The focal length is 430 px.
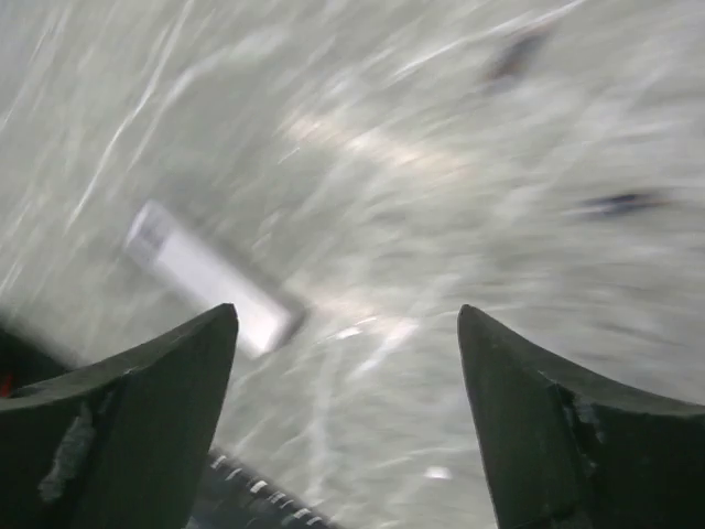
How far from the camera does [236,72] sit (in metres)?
0.32

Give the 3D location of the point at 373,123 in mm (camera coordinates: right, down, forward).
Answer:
(9, -91, 285)

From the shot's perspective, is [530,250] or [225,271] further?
[225,271]

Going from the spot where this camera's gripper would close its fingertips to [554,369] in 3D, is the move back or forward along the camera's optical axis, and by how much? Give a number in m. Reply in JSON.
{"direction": "back", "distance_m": 0.061}

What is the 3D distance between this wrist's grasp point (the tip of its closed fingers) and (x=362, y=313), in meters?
0.14

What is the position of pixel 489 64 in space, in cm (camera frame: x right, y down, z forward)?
(7.8, -11.9, 25.8)

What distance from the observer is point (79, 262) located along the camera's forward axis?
1.263ft

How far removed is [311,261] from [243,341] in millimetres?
73

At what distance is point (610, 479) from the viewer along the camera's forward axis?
0.06 metres

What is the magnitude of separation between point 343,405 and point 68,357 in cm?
27.2

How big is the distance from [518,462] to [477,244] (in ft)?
0.61

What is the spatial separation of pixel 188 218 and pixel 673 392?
339mm

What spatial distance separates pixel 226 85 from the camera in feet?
1.06

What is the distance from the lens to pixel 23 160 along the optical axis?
0.41 metres

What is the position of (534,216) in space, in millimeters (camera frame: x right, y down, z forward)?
(102, -27, 252)

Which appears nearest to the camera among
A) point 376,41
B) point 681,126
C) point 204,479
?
point 681,126

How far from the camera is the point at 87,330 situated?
15.13 inches

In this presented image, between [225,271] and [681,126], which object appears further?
[225,271]

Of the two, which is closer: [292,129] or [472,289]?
[472,289]

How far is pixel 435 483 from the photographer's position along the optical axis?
278 mm

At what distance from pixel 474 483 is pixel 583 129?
8.73 inches

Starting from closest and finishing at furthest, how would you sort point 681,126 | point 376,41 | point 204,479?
point 681,126, point 376,41, point 204,479

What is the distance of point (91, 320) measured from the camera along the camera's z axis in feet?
1.25

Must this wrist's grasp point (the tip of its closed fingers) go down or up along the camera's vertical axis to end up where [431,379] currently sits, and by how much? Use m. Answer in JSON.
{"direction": "down", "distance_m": 0.057}

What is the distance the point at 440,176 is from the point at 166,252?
0.21m

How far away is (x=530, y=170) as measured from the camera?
253 millimetres

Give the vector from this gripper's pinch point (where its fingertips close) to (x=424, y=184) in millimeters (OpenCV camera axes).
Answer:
(46, -67, 125)
